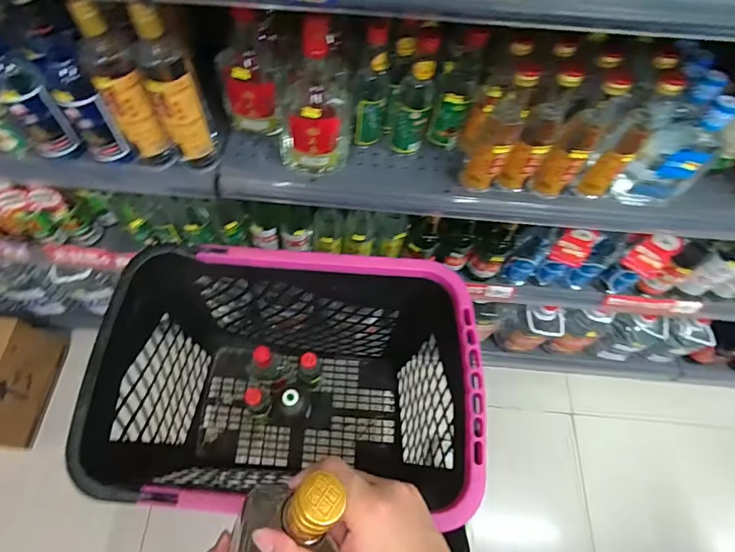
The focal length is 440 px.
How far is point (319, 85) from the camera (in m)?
0.562
